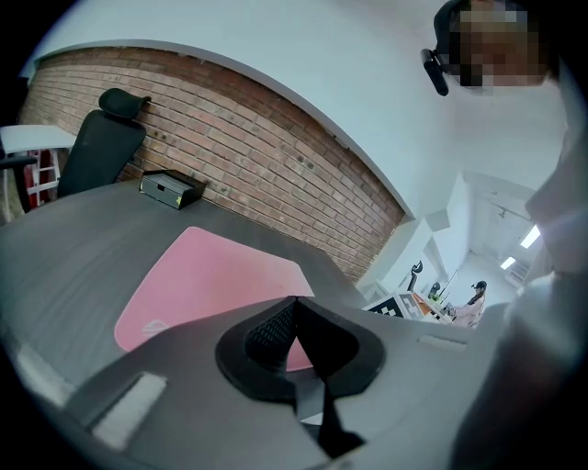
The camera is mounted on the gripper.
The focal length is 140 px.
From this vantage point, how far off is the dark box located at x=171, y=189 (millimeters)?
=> 399 mm
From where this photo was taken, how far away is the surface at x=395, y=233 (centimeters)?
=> 120.4 cm
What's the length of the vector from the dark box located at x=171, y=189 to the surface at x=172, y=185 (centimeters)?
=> 3.7 cm
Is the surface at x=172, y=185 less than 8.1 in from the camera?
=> No
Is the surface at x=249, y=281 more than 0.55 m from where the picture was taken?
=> No
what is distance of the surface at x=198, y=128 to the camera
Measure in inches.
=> 20.6 in
